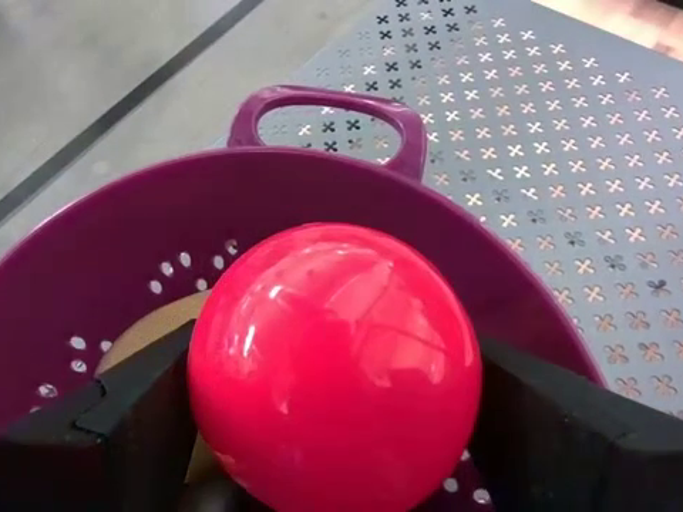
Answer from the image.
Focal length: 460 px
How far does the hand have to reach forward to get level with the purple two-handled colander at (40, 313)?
1.5 centimeters.
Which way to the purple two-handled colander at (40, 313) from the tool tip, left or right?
Left.
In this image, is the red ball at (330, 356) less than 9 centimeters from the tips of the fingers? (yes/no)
Yes.
